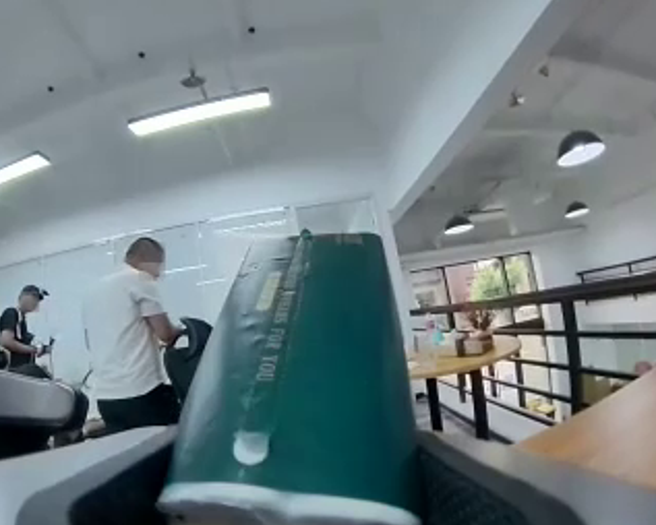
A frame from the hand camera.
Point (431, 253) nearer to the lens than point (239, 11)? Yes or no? no
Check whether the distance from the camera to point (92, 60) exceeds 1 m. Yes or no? yes
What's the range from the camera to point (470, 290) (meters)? It's about 6.51 m away.
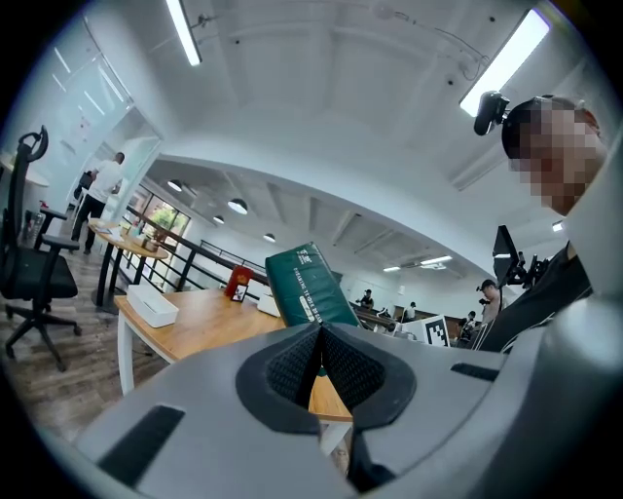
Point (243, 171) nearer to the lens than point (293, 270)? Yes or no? no
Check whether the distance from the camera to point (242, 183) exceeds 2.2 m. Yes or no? yes
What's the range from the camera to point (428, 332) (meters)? It's about 0.17 m away.
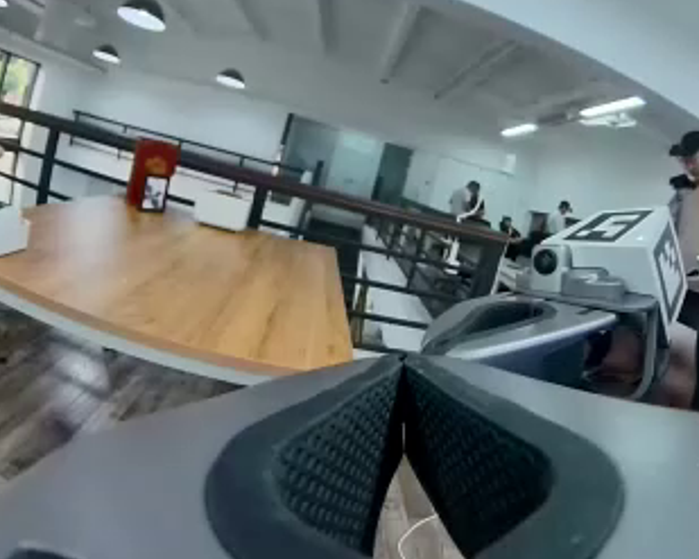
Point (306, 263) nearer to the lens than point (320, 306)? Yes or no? no
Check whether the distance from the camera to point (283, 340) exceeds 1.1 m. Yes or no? no
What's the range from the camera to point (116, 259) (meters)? It's about 0.81 m away.
